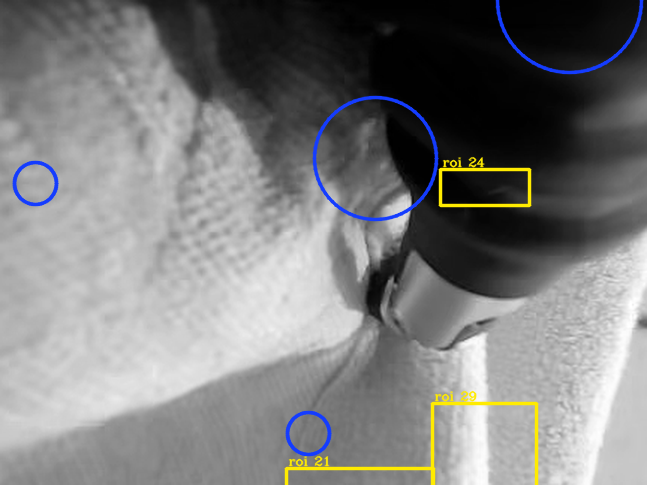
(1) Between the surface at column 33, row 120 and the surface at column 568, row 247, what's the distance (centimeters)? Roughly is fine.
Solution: 9
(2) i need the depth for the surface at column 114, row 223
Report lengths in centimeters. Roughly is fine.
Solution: 8
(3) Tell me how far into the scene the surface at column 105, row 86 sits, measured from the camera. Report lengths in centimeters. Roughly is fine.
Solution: 8
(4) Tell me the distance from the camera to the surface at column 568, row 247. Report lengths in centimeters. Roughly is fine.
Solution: 7
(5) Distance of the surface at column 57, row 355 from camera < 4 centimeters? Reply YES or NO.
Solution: NO
